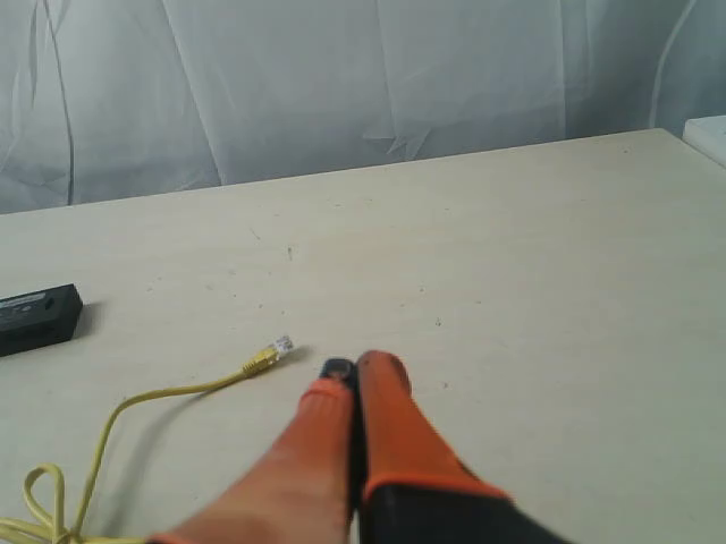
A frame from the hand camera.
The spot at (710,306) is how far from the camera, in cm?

40.2 cm

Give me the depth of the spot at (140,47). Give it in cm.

67.9 cm

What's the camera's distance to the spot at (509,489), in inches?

11.8 in

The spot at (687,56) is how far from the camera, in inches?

27.5 in

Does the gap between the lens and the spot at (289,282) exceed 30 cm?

yes

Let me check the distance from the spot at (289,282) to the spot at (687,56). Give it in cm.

57.7 cm

